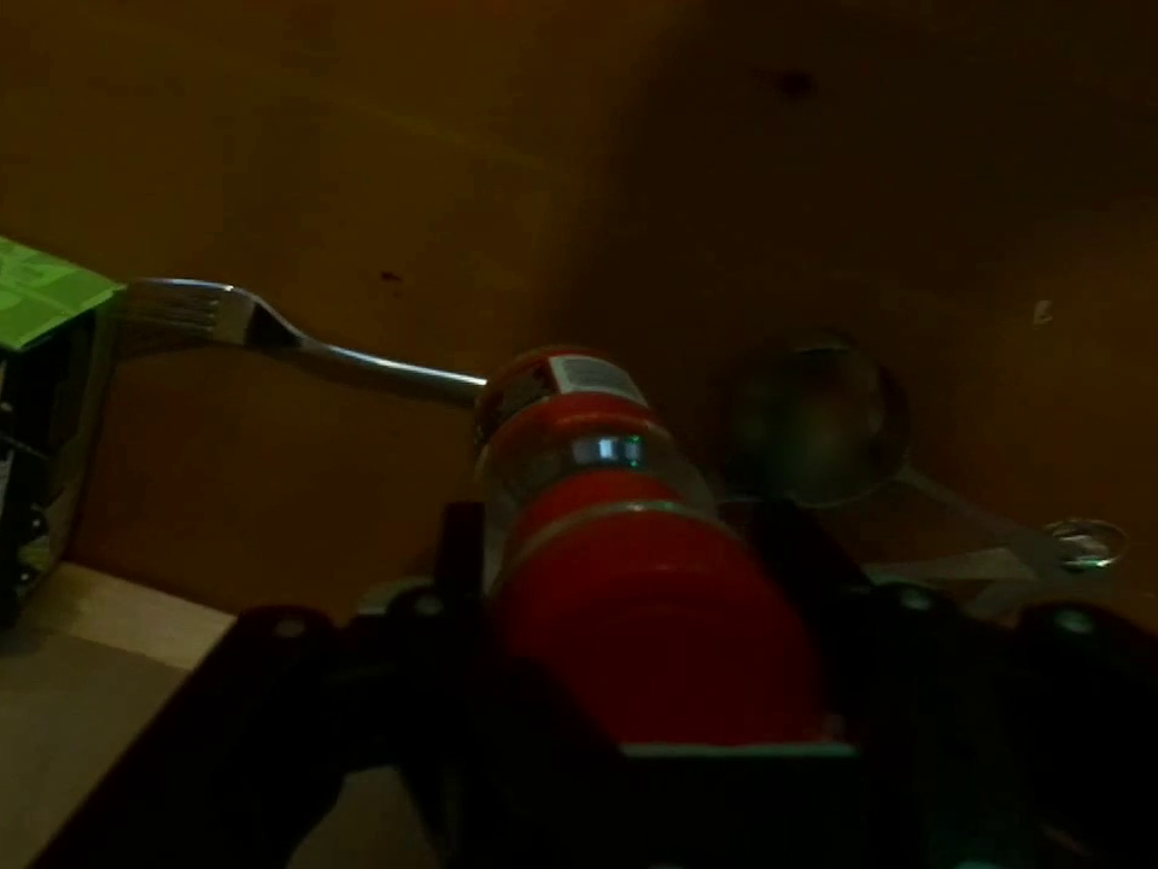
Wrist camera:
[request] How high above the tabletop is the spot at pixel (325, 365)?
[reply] 0 millimetres
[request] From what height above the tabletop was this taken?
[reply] 334 millimetres
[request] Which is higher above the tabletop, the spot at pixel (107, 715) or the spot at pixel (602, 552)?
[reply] the spot at pixel (602, 552)
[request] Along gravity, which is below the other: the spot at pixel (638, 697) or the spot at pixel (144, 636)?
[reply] the spot at pixel (144, 636)
